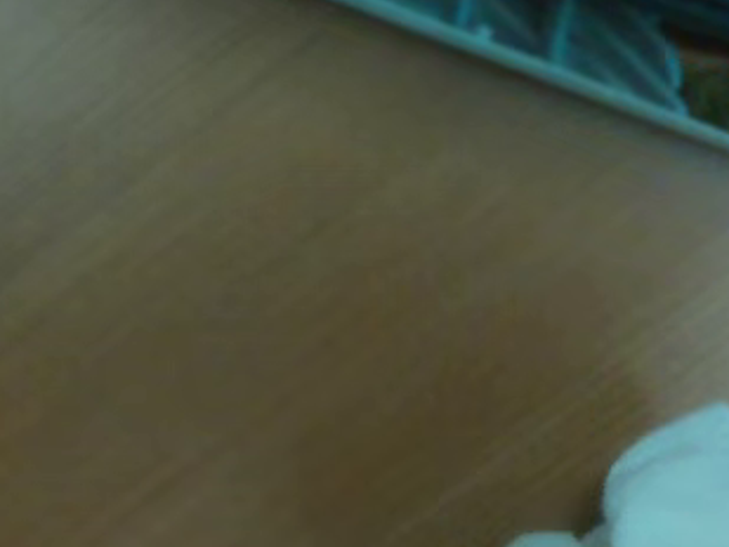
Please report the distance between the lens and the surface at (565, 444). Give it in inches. 6.5 inches
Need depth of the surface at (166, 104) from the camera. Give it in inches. 5.9 inches
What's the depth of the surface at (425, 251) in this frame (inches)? 6.2 inches
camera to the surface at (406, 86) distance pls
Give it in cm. 15.4 centimetres
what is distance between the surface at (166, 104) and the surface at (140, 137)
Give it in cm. 0.4 centimetres
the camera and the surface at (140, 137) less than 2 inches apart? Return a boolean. false
